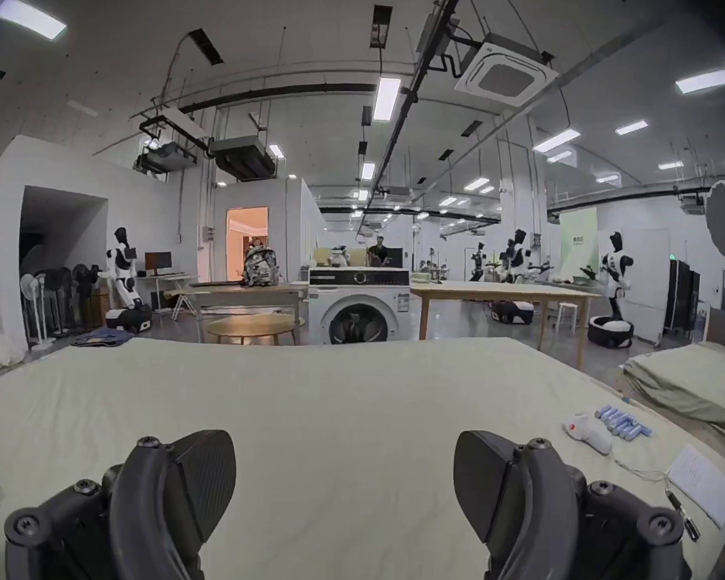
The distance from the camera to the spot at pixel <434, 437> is 0.42 m.
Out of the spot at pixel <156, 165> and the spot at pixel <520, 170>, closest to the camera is the spot at pixel <156, 165>.
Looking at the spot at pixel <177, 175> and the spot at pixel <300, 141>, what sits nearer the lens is the spot at pixel <177, 175>.
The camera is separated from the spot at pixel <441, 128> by 6.85 m.
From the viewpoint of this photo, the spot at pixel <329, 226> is 8.30 m away.
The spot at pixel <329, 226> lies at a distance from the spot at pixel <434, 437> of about 8.31 m.
